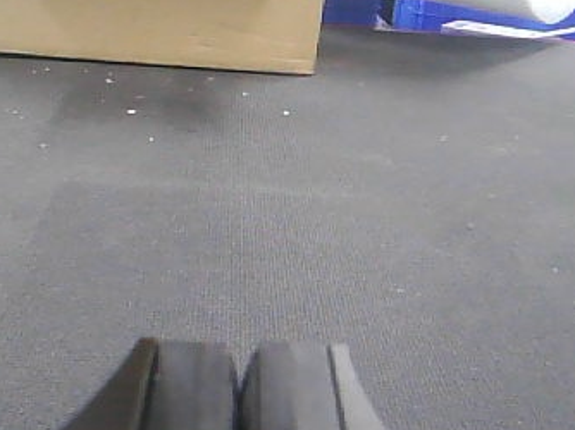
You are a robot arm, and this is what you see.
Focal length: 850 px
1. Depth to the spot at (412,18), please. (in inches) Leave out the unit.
56
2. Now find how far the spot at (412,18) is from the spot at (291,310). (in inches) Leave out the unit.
42
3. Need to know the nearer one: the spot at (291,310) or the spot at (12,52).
spot at (291,310)
